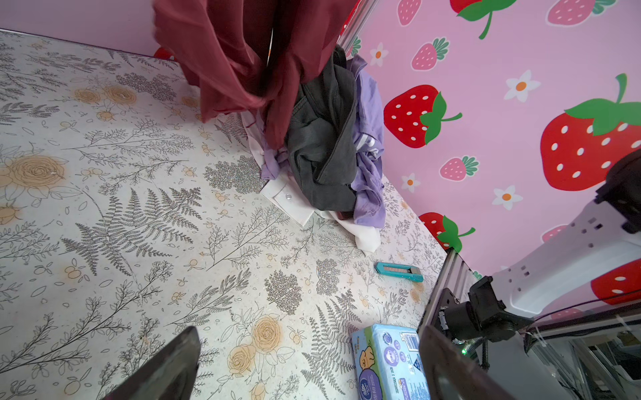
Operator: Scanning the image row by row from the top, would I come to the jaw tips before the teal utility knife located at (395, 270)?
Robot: No.
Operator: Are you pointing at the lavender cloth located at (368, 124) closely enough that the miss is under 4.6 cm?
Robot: No.
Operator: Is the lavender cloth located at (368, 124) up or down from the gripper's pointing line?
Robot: Up.
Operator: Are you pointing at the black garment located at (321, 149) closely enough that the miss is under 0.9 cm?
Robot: No.
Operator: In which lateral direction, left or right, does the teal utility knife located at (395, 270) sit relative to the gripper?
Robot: Right.
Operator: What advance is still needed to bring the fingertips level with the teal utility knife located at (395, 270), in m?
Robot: 0.309 m.
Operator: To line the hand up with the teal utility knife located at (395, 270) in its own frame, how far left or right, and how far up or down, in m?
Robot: Right 0.182 m, then down 0.237 m.
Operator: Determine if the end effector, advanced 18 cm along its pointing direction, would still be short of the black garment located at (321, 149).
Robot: Yes.
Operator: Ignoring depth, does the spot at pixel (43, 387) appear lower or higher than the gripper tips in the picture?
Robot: Lower.
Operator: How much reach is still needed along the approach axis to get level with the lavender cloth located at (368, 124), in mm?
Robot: 351 mm.
